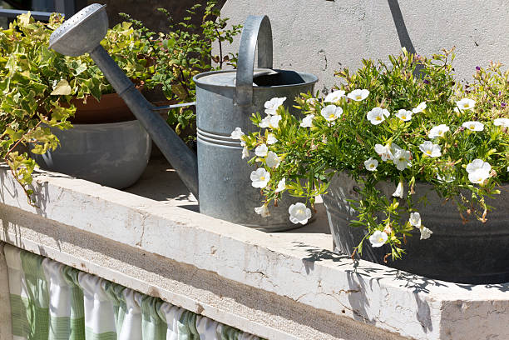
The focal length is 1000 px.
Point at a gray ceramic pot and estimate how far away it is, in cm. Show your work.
Pixel: (101, 152)
Endpoints: (32, 156), (150, 151)
Size in the image = sqrt((150 - 32)^2 + (156 - 151)^2) = 118 px
Real size ≈ 24.8 cm
Distance = focal length * real size / size in the image = 1000 * 24.8 / 118 = 210.2 cm
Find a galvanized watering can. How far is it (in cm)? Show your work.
Pixel: (212, 116)
Endpoints: (80, 11), (292, 201)
Size in the image = sqrt((292 - 80)^2 + (201 - 11)^2) = 285 px
Real size ≈ 52.6 cm
Distance = focal length * real size / size in the image = 1000 * 52.6 / 285 = 184.6 cm
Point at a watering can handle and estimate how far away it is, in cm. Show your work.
Pixel: (248, 56)
Endpoints: (240, 105), (261, 15)
Size in the image = sqrt((261 - 240)^2 + (105 - 15)^2) = 92 px
Real size ≈ 16.1 cm
Distance = focal length * real size / size in the image = 1000 * 16.1 / 92 = 175.0 cm
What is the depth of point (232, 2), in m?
2.469
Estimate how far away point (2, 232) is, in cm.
212.5
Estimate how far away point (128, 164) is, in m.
2.153
